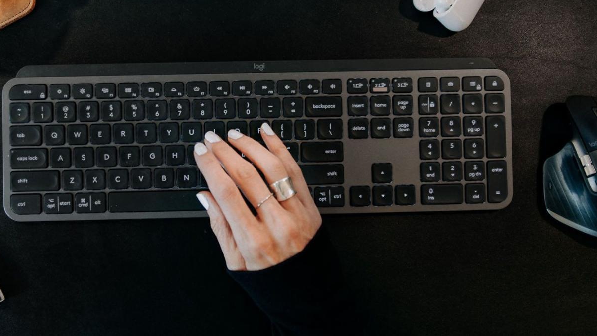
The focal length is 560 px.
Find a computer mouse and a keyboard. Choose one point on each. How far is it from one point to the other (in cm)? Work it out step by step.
Computer mouse: at (595, 170), depth ≈ 46.7 cm
Keyboard: at (299, 101), depth ≈ 48.8 cm
Offset in the image plane ≈ 25.2 cm
Depth offset = 48.8 - 46.7 = 2.1 cm
Straight-line distance = sqrt(offset in the image plane^2 + depth offset^2) = sqrt(25.2^2 + 2.1^2) = 25.3 cm
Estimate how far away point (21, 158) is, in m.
0.485
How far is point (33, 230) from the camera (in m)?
0.510
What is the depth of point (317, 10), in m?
0.519
